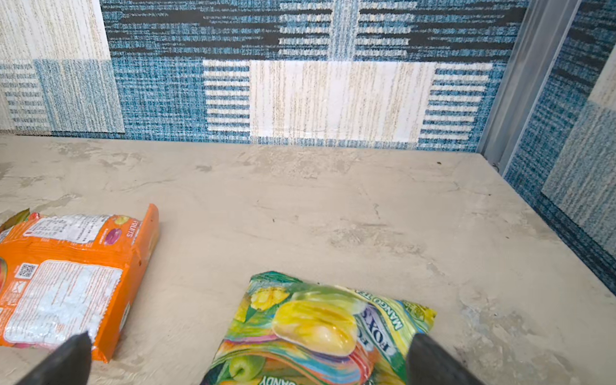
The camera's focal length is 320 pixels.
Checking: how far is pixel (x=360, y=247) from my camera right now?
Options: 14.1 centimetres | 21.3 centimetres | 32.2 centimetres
32.2 centimetres
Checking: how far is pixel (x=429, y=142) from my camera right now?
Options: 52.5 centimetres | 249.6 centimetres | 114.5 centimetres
52.5 centimetres
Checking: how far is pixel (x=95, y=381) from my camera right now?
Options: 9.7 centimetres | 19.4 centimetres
19.4 centimetres
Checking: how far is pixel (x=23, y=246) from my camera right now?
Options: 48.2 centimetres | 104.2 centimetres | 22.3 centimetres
22.3 centimetres
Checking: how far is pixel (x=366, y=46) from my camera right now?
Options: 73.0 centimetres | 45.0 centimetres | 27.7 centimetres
45.0 centimetres
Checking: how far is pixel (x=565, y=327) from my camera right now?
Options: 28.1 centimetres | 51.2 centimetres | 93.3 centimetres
28.1 centimetres
